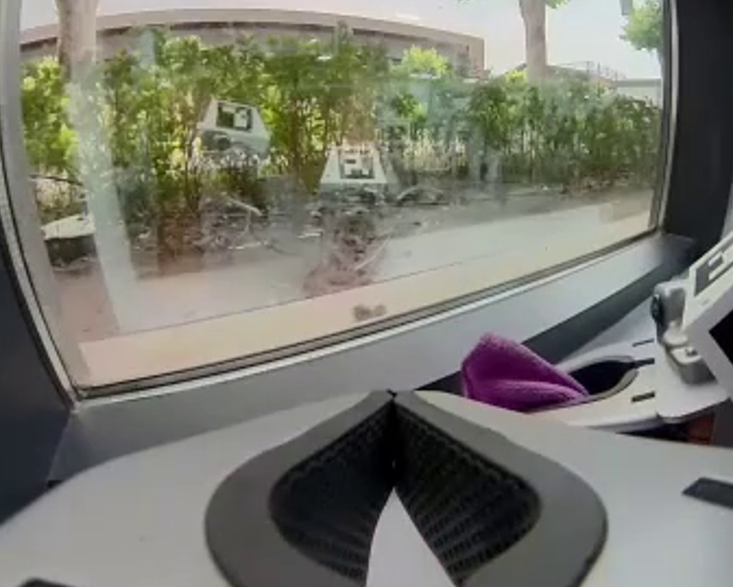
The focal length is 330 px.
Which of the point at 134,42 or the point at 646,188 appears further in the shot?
the point at 646,188

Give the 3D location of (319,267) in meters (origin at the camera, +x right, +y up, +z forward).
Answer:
(-0.039, 0.021, 0.269)

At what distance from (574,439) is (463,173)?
27.0 cm

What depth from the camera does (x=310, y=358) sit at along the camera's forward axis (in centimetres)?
25.8

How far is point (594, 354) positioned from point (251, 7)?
12.85 inches

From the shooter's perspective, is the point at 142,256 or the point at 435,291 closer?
the point at 142,256

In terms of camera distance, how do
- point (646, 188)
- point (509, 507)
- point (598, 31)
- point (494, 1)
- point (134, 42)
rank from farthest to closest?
point (646, 188) > point (598, 31) > point (494, 1) > point (134, 42) > point (509, 507)

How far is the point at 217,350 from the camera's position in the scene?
0.253 meters

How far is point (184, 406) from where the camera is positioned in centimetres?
21.1

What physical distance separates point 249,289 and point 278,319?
0.035 meters

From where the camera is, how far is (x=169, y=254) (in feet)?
0.716

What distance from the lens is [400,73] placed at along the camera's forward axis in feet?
0.753

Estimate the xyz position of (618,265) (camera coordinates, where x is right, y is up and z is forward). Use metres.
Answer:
(0.341, 0.027, 0.378)

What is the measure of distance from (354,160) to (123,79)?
0.583ft

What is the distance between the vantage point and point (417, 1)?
0.205 m

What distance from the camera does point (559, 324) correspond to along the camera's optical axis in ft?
0.918

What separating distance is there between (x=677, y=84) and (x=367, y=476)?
74.0 centimetres

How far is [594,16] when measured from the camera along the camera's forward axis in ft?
0.905

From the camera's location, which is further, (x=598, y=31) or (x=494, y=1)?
(x=598, y=31)

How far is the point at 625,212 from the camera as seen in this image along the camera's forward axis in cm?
44.4

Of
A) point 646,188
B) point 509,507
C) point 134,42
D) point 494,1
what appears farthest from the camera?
point 646,188

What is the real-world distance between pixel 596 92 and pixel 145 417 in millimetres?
583

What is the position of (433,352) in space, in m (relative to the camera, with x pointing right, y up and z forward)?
(0.052, -0.047, 0.259)
